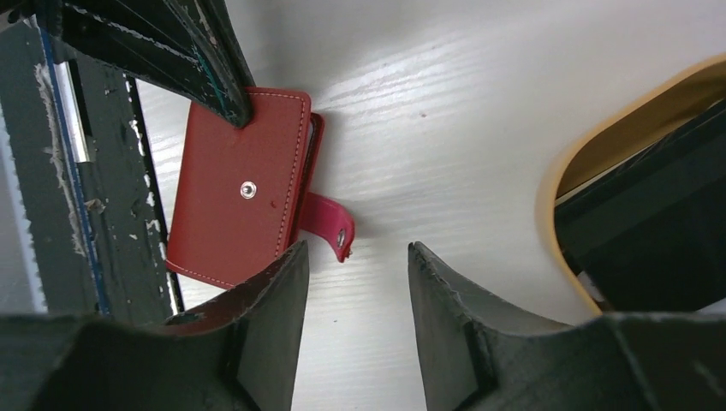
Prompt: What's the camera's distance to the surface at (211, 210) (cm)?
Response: I'd say 19.0 cm.

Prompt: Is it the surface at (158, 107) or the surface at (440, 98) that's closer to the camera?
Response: The nearer one is the surface at (440, 98).

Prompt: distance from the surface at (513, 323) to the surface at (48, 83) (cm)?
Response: About 32.3 cm apart.

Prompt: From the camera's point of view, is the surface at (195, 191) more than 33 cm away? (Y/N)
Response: N

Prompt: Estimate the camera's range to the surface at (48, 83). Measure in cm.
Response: Its depth is about 25.3 cm.

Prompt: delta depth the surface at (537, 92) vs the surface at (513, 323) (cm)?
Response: It's 9.9 cm deeper.

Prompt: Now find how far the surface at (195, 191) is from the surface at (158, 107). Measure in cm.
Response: I get 7.7 cm.

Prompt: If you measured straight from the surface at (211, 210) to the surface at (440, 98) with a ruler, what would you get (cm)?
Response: It's about 12.9 cm.

